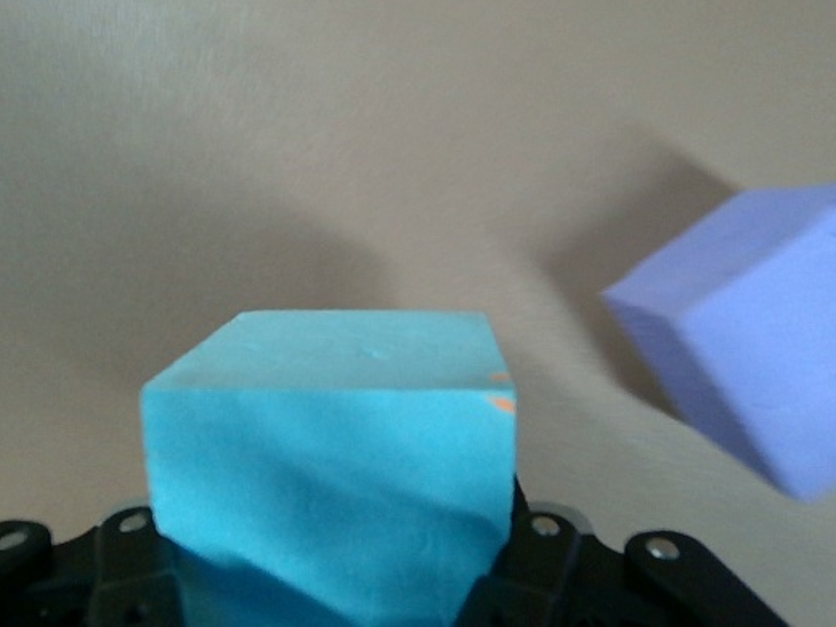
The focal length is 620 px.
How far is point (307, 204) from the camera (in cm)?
21.2
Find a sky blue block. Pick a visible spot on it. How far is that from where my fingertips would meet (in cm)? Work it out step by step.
Where the fingertips would meet: pixel (359, 484), depth ~ 16.4 cm
Sky blue block: pixel (331, 449), depth ~ 9.6 cm
Forward = object depth - fingertip depth = 9.6 - 16.4 = -6.8 cm
Right of the fingertips ~ 0.0 cm
Down from the fingertips ~ -3.1 cm
Straight-line distance = sqrt(forward**2 + right**2 + down**2) = sqrt((-6.8)**2 + 0.0**2 + (-3.1)**2) = 7.5 cm
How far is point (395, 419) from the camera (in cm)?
9.5
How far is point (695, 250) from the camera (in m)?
0.189
